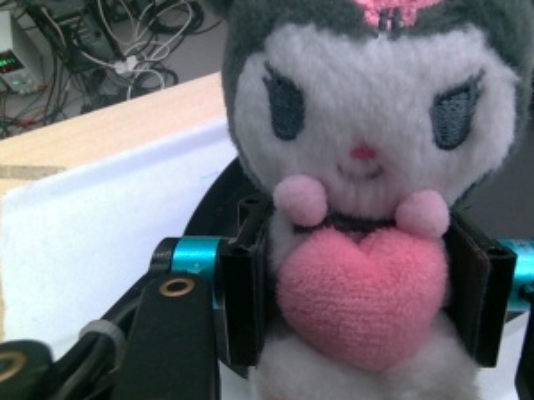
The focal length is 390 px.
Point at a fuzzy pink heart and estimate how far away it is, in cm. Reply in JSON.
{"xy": [361, 290], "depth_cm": 6.8}
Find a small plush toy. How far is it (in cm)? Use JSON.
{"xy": [377, 75], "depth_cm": 5.8}
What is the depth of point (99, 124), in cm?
32.1
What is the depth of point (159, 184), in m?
0.266
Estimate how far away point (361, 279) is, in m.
0.069
